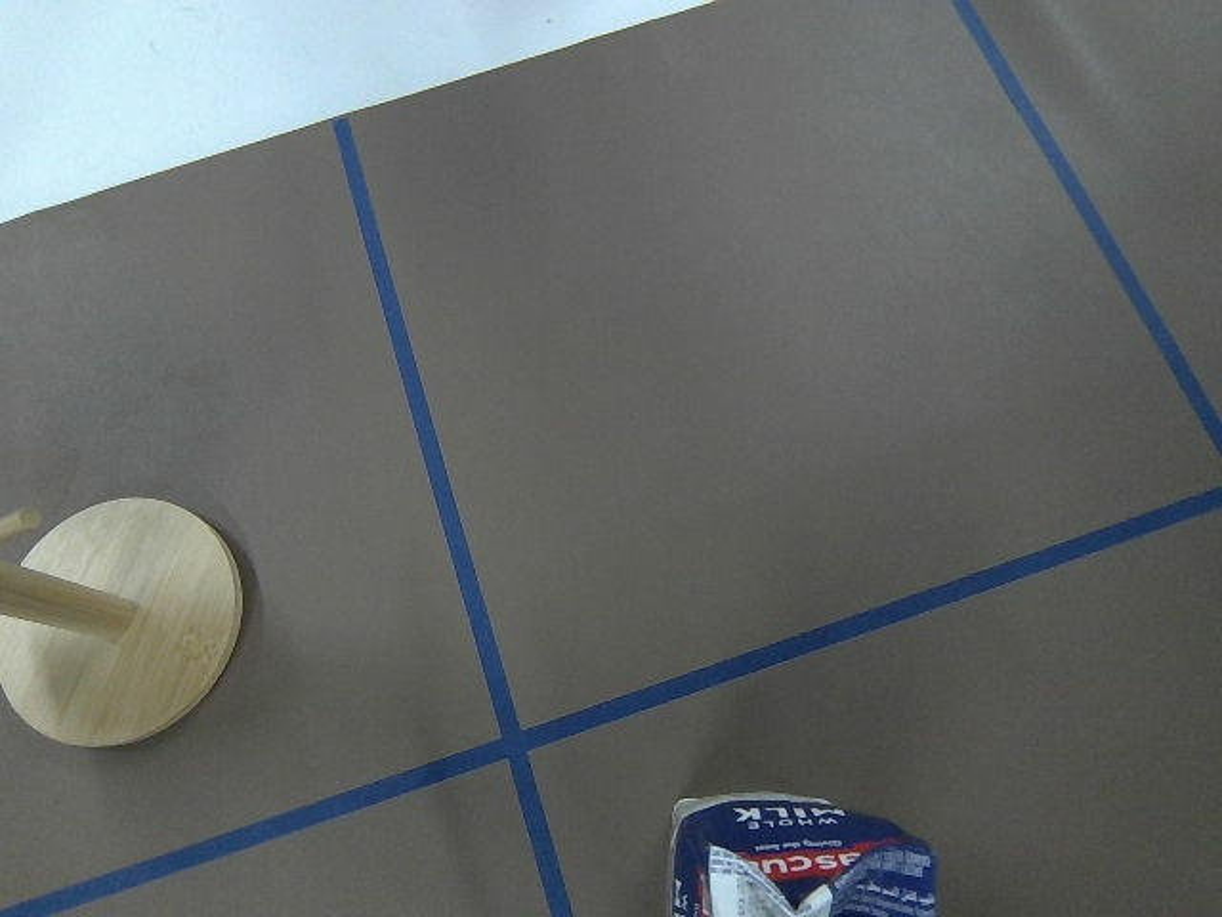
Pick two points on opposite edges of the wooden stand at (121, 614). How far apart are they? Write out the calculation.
Physical size ~ 12.7 cm
Edges: (121, 499), (121, 744)
Apparent size = 744 - 499 = 245 px
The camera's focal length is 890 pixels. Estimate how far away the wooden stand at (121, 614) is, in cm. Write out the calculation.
Distance from the camera = focal length * physical size / apparent size = 890 * 12.7 / 245 = 46.1 cm
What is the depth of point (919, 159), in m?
0.53
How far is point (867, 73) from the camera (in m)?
0.56
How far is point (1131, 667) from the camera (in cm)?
43.6
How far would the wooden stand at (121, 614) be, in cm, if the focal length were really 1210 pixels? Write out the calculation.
Distance from the camera = focal length * physical size / apparent size = 1210 * 12.7 / 245 = 62.7 cm
